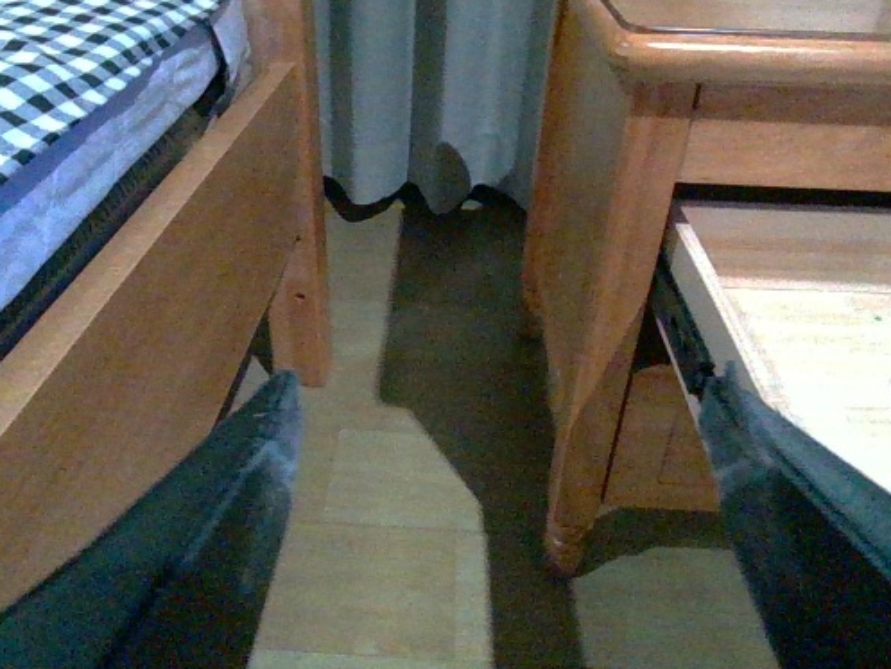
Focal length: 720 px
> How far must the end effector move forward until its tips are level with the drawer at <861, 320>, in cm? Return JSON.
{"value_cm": 22.4}
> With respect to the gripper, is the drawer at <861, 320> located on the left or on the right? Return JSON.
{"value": "right"}
